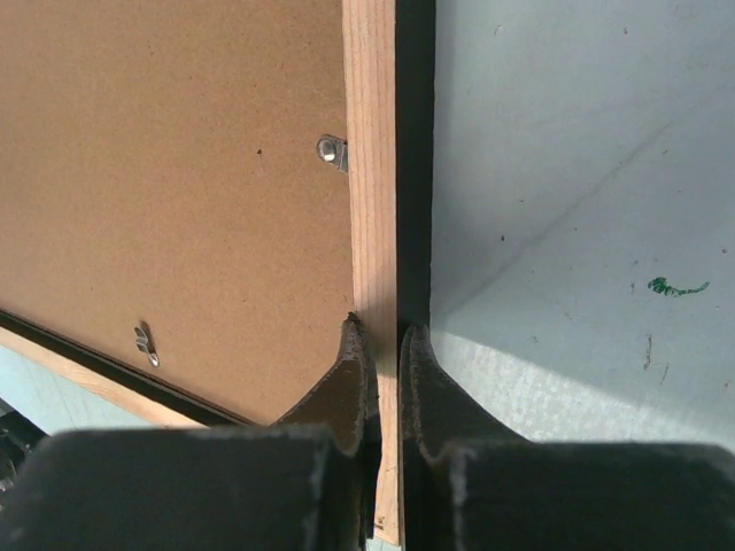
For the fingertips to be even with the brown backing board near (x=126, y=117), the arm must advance 90 mm.
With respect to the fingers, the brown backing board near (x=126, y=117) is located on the left.
